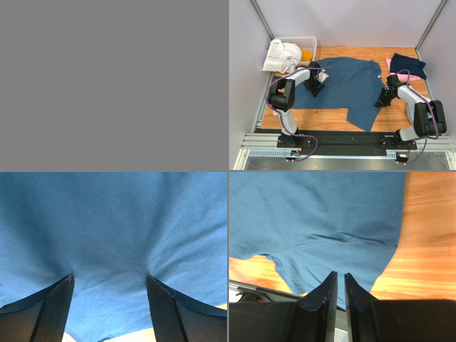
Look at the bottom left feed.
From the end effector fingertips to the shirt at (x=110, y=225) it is 57 mm.
